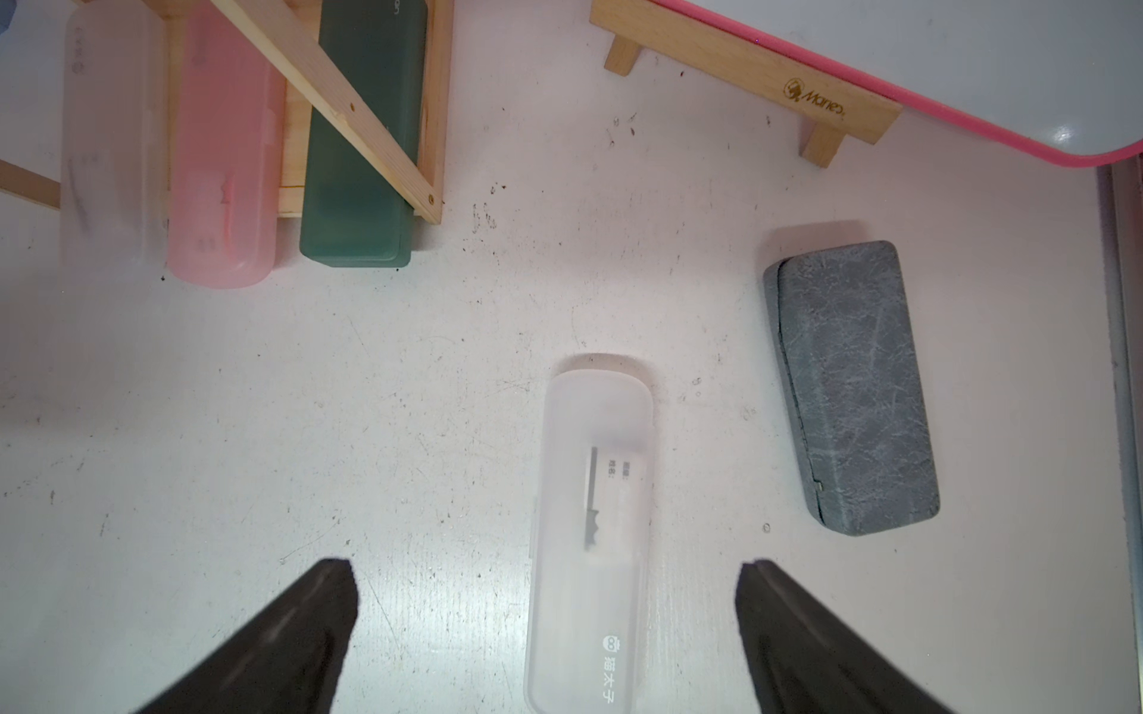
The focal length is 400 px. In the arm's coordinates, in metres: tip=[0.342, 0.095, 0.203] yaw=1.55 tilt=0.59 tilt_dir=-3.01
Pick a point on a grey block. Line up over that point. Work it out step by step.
Grey block: pixel (835, 293)
Spot straight below the gripper: (580, 471)
Error right in the picture ≈ 0.156 m
Error up in the picture ≈ 0.105 m
Picture right, in the arm's axes = (cos(yaw), sin(yaw)) = (cos(1.55), sin(1.55)) = (0.021, 1.000)
Picture up, in the arm's axes = (-sin(yaw), cos(yaw)) = (-1.000, 0.021)
Move = error right × picture right + error up × picture up = 0.156 × (0.021, 1.000) + 0.105 × (-1.000, 0.021) = (-0.102, 0.158) m
Goal = tip + move = (0.342, 0.095) + (-0.102, 0.158) = (0.240, 0.253) m
Length of the move = √((-0.102)² + 0.158²) = 0.188 m
Already lined up (within 0.02 m)? 0.188 ≥ 0.02, so no
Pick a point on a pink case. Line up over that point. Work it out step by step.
Pink case: pixel (232, 95)
Spot straight below the gripper: (580, 471)
Error right in the picture ≈ -0.260 m
Error up in the picture ≈ 0.256 m
Picture right, in the arm's axes = (cos(yaw), sin(yaw)) = (cos(1.55), sin(1.55)) = (0.021, 1.000)
Picture up, in the arm's axes = (-sin(yaw), cos(yaw)) = (-1.000, 0.021)
Move = error right × picture right + error up × picture up = -0.260 × (0.021, 1.000) + 0.256 × (-1.000, 0.021) = (-0.261, -0.255) m
Goal = tip + move = (0.342, 0.095) + (-0.261, -0.255) = (0.081, -0.160) m
Length of the move = √((-0.261)² + (-0.255)²) = 0.365 m
Already lined up (within 0.02 m)? 0.365 ≥ 0.02, so no
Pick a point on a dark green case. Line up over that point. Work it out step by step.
Dark green case: pixel (355, 212)
Spot straight below the gripper: (580, 471)
Error right in the picture ≈ -0.150 m
Error up in the picture ≈ 0.161 m
Picture right, in the arm's axes = (cos(yaw), sin(yaw)) = (cos(1.55), sin(1.55)) = (0.021, 1.000)
Picture up, in the arm's axes = (-sin(yaw), cos(yaw)) = (-1.000, 0.021)
Move = error right × picture right + error up × picture up = -0.150 × (0.021, 1.000) + 0.161 × (-1.000, 0.021) = (-0.164, -0.147) m
Goal = tip + move = (0.342, 0.095) + (-0.164, -0.147) = (0.178, -0.052) m
Length of the move = √((-0.164)² + (-0.147)²) = 0.220 m
Already lined up (within 0.02 m)? 0.220 ≥ 0.02, so no
